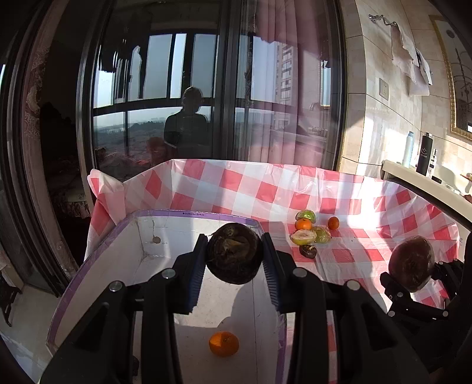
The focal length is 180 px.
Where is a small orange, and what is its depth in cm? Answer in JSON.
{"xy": [223, 343], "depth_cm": 18.0}
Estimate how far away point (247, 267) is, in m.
0.102
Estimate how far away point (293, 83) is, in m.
0.611
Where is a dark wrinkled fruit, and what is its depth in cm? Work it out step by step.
Pixel: (235, 253)
Edge pixels: (208, 242), (260, 264)
Size in pixels = √((260 − 208)² + (264 − 242)²) = 56 px
Real size ≈ 3.4 cm
Depth = focal length × real size ÷ size in pixels = 180 × 3.4 ÷ 56 = 10.9 cm
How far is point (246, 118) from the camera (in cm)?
61.0
